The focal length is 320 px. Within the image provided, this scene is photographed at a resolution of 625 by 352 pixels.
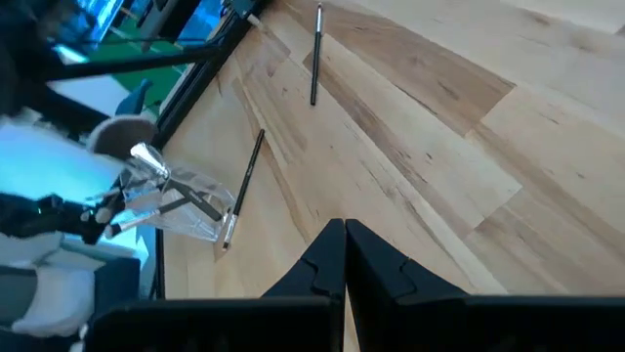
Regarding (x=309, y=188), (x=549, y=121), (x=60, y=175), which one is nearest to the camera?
(x=549, y=121)

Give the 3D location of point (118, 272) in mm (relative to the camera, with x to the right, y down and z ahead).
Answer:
(-901, 434, 1404)

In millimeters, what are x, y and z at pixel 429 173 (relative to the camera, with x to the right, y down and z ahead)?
(74, -2, 209)

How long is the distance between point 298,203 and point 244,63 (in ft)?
1.010

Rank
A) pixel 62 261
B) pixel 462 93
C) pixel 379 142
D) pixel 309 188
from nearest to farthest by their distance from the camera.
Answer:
pixel 462 93 → pixel 379 142 → pixel 309 188 → pixel 62 261

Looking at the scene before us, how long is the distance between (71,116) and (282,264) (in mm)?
482

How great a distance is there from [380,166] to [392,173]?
1.3 cm

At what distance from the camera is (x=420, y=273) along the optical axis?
6.7 cm

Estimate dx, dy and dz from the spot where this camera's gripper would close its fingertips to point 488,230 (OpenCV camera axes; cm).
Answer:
(8.3, 1.1, 6.2)

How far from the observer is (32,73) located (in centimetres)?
33.3

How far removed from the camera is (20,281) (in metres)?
1.306

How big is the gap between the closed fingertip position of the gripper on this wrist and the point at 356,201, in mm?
133

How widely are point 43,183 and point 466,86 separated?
313.2 centimetres

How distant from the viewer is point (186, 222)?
33.6 cm

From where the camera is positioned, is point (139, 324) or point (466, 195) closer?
point (139, 324)

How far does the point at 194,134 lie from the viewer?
1.729 feet

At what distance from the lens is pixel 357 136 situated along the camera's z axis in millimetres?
266

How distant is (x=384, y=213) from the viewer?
22.1 centimetres

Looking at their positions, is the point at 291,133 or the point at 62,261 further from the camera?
the point at 62,261

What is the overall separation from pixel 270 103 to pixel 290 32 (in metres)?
0.112

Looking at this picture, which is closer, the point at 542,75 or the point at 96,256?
the point at 542,75

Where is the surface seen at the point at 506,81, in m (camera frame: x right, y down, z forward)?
(0.118, -0.059, 0.196)

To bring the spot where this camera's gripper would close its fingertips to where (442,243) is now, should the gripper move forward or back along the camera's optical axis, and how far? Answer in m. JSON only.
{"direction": "forward", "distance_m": 0.076}

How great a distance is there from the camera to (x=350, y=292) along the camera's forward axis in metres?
0.091

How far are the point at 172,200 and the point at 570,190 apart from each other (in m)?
0.333

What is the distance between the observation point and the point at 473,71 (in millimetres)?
214

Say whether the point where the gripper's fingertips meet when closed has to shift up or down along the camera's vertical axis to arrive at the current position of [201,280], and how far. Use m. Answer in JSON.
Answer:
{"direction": "down", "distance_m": 0.096}
